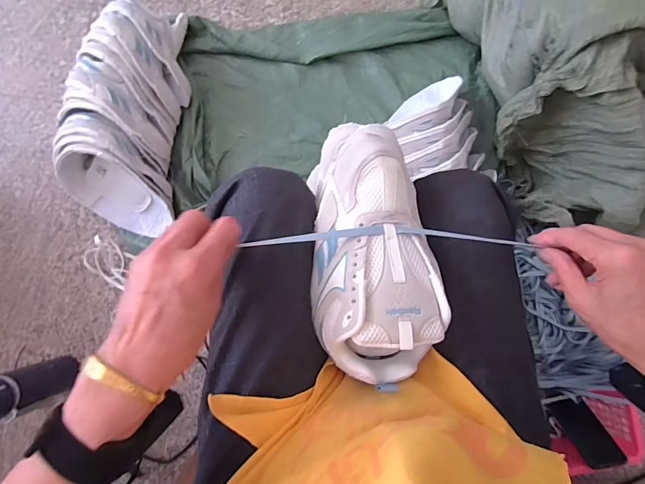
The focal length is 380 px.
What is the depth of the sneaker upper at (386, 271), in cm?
36.7
